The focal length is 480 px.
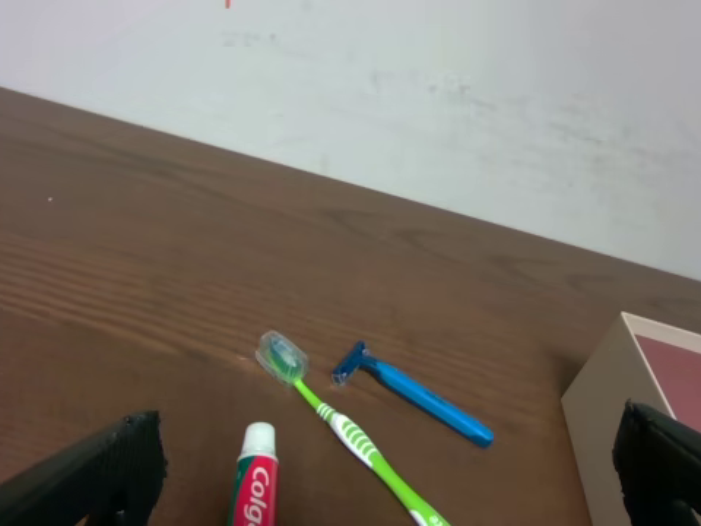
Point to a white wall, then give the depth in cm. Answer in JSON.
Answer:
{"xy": [494, 103], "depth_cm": 54.6}

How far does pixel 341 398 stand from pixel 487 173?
384 mm

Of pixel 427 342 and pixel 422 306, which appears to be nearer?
pixel 427 342

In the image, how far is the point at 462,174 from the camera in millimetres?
596

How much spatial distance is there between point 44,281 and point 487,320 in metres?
0.357

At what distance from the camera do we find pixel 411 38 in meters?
0.521

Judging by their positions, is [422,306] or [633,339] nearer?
[633,339]

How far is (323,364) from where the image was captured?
342 mm

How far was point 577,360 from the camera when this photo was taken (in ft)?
1.363

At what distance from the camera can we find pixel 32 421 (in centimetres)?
25.9

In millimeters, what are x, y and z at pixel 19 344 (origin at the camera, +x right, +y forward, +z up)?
(-200, 298, -49)

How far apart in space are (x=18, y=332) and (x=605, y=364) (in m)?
0.386

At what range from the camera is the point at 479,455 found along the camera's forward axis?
0.999 feet

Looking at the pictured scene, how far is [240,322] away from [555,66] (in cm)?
43.9

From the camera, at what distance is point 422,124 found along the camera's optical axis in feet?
1.868

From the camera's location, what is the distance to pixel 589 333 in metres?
0.457

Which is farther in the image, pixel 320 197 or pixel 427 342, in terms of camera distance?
pixel 320 197

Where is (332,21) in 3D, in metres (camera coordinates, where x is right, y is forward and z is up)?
(-0.019, 0.522, 0.265)
